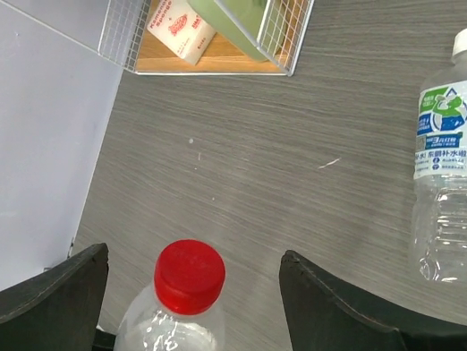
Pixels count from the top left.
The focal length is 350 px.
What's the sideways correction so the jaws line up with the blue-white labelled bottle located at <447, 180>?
7.3 inches to the right
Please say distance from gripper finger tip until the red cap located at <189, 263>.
0.4 inches
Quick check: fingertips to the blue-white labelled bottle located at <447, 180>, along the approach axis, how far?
4.0 inches
